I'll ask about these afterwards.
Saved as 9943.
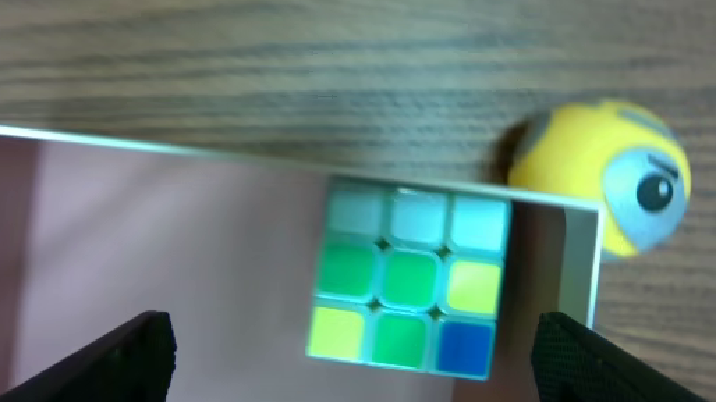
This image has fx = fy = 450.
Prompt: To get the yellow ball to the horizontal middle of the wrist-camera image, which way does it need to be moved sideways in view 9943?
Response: Left

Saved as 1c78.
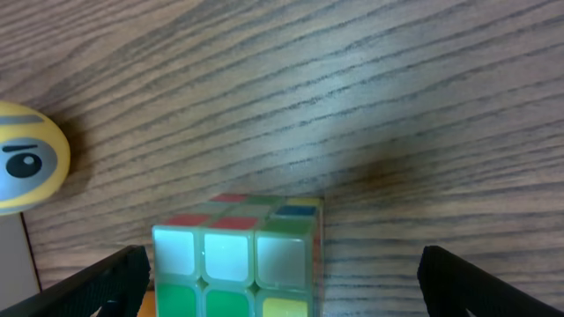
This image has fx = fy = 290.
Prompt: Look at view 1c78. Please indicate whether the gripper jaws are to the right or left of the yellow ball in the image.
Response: Right

